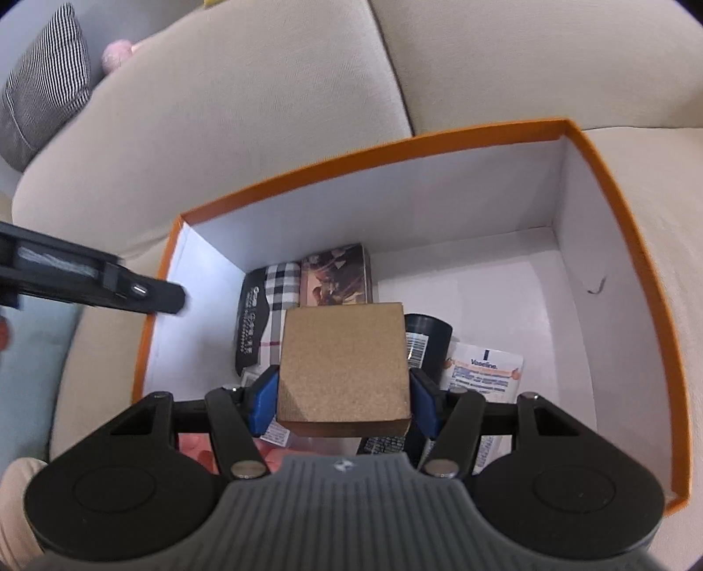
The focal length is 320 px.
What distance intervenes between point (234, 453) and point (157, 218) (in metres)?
0.517

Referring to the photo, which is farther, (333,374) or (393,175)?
(393,175)

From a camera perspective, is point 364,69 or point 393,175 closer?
point 393,175

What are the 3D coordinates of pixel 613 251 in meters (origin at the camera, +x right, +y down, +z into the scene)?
(0.142, -0.024, 0.133)

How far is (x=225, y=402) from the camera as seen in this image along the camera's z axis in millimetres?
84

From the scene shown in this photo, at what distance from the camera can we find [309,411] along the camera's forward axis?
0.112 metres

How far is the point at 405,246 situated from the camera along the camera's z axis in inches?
10.79

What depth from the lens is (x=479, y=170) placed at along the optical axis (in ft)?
0.638

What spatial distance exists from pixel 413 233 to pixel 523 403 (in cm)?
19.7

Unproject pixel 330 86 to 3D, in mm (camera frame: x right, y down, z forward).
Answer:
(-19, -239, 319)

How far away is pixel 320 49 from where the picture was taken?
0.287 meters

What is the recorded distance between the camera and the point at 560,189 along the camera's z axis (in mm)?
196

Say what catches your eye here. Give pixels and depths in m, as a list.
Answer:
- black cylinder [429,334]: 0.214 m
- black-and-plaid flat case [268,303]: 0.282 m
- white Vaseline packet [486,369]: 0.209 m
- dark picture-printed card box [336,277]: 0.267 m
- orange-rimmed white cardboard box [585,145]: 0.137 m
- beige sofa [264,97]: 0.330 m

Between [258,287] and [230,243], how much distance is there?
49 mm

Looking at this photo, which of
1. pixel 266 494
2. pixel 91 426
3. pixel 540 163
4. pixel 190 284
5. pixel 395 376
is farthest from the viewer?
pixel 91 426

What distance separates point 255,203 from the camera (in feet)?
0.742

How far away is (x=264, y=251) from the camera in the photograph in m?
0.282

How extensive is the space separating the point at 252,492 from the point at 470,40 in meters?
0.405
